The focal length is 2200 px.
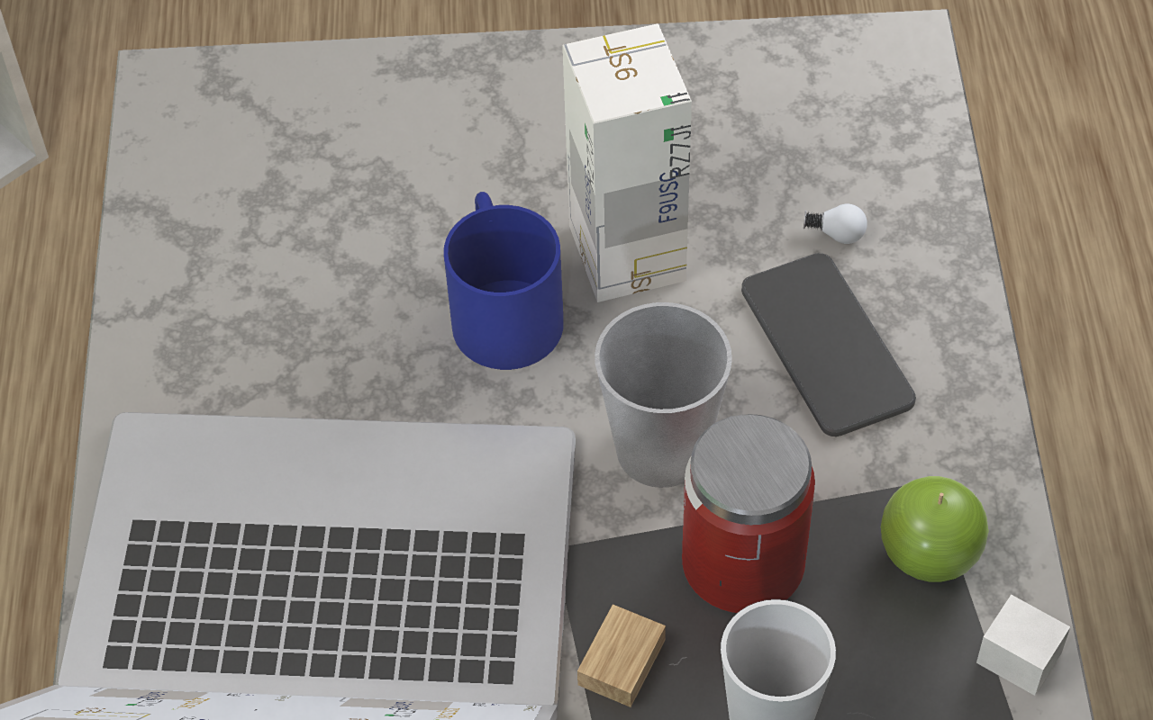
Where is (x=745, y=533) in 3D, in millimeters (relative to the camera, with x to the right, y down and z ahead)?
(103, 106, 1347)

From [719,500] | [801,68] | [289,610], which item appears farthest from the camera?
[801,68]

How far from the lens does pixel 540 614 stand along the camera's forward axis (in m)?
1.422

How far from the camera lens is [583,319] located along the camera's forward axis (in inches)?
62.06

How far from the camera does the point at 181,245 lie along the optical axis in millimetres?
1624

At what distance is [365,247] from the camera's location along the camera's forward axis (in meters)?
1.619

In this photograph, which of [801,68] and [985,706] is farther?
[801,68]

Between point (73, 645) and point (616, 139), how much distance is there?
0.482m

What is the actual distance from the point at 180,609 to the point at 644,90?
0.455 meters

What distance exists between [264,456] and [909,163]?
21.02 inches

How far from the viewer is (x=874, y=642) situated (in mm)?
1418

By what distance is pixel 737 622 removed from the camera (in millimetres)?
1306

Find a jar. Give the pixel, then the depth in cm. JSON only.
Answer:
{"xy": [747, 512], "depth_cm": 133.4}

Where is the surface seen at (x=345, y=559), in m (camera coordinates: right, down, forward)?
(-0.152, 0.131, 1.448)

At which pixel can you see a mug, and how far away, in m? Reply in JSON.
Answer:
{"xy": [504, 265], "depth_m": 1.580}

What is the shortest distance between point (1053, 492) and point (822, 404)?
40.08 inches

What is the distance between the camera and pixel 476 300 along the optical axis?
4.894ft

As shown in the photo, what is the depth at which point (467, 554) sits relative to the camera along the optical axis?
144.9 cm

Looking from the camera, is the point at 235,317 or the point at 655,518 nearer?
the point at 655,518
